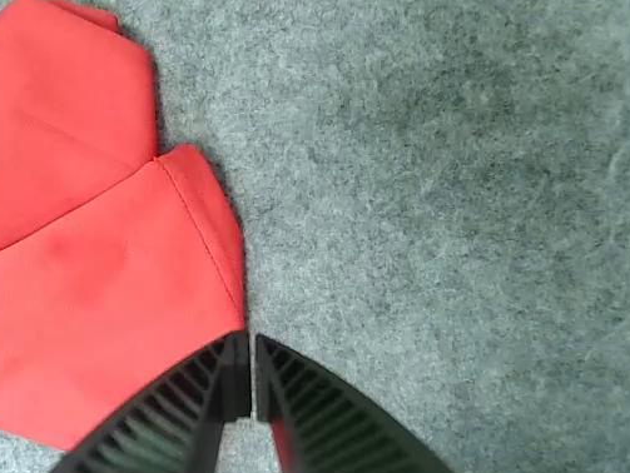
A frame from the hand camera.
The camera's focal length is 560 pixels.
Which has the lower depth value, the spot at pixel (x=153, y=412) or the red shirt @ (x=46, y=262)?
That's the spot at pixel (x=153, y=412).
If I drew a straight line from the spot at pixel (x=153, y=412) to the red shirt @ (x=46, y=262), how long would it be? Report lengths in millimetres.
My estimate is 142 millimetres.
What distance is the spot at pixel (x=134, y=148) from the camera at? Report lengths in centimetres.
Close to 22.3 centimetres.
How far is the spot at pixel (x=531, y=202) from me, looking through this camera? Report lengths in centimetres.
I'd say 23.5 centimetres.
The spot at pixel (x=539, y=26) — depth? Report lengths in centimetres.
Roughly 23.1 centimetres.
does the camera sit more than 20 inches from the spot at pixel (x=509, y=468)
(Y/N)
N
